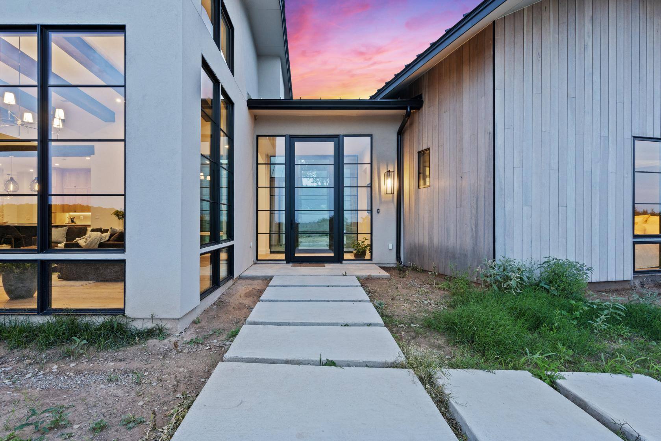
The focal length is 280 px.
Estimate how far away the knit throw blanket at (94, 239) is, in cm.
258.2
